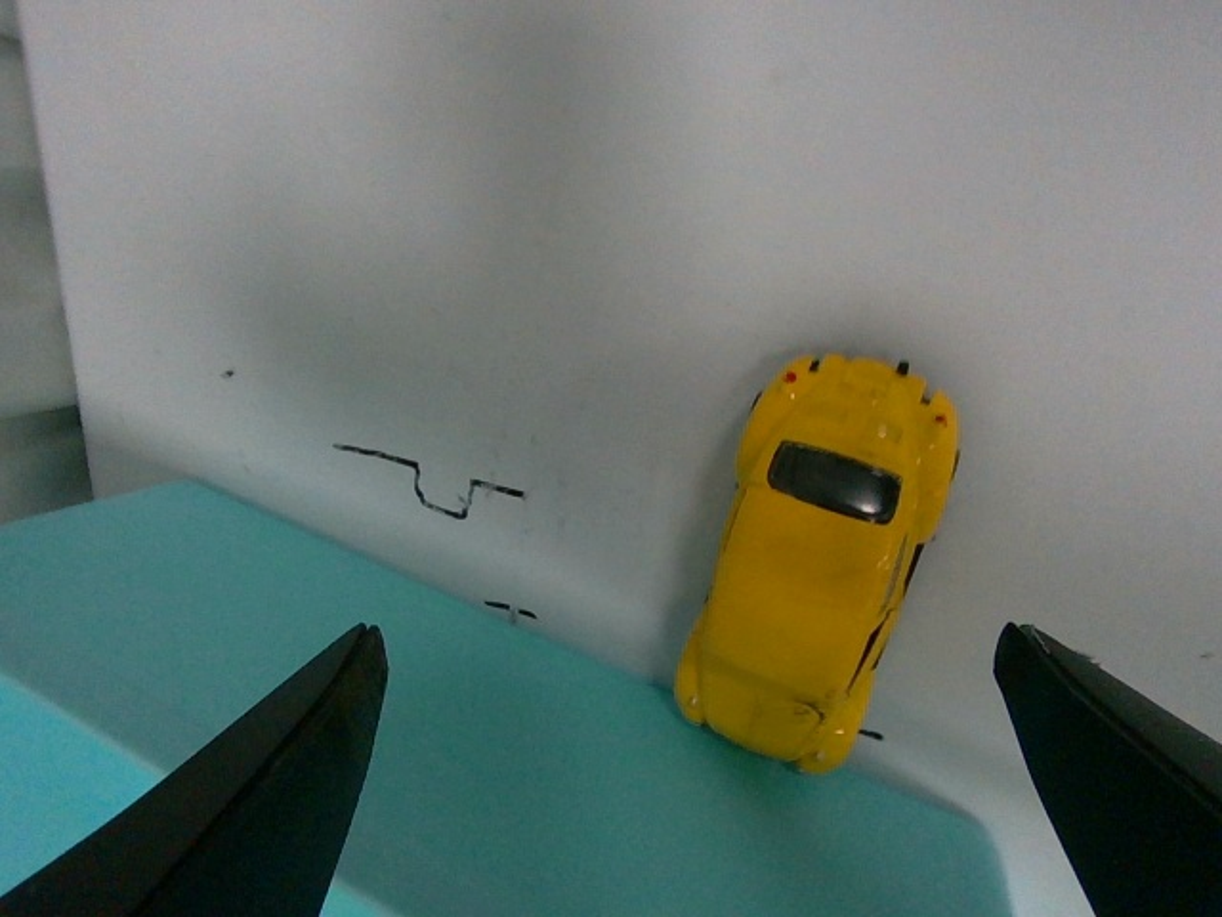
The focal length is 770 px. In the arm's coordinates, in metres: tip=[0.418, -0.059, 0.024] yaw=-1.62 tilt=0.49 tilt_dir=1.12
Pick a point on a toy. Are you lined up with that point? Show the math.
Toy: at (827, 554)
Going straight down, the gripper lands at: (790, 482)
Gap right in the image ≈ 0.010 m
Gap up in the image ≈ -0.012 m
Image right, in the arm's axes = (cos(yaw), sin(yaw)) = (cos(-1.62), sin(-1.62)) = (-0.049, -0.999)
Image up, in the arm's axes = (-sin(yaw), cos(yaw)) = (0.999, -0.049)
Move = gap right × image right + gap up × image up = 0.010 × (-0.049, -0.999) + (-0.012) × (0.999, -0.049) = (-0.012, -0.009) m
Goal = tip + move = (0.418, -0.059) + (-0.012, -0.009) = (0.406, -0.068) m
Distance to move = √((-0.012)² + (-0.009)²) = 0.015 m
Lined up (within 0.02 m)? 0.015 < 0.02, so yes
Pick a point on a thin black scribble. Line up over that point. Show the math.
Thin black scribble: at (419, 491)
Going straight down, the gripper lands at: (790, 482)
Gap right in the image ≈ -0.121 m
Gap up in the image ≈ -0.033 m
Image right, in the arm's axes = (cos(yaw), sin(yaw)) = (cos(-1.62), sin(-1.62)) = (-0.049, -0.999)
Image up, in the arm's axes = (-sin(yaw), cos(yaw)) = (0.999, -0.049)
Move = gap right × image right + gap up × image up = -0.121 × (-0.049, -0.999) + (-0.033) × (0.999, -0.049) = (-0.027, 0.122) m
Goal = tip + move = (0.418, -0.059) + (-0.027, 0.122) = (0.391, 0.063) m
Distance to move = √((-0.027)² + 0.122²) = 0.125 m
Lined up to begin with (within 0.02 m)? 0.125 ≥ 0.02, so no
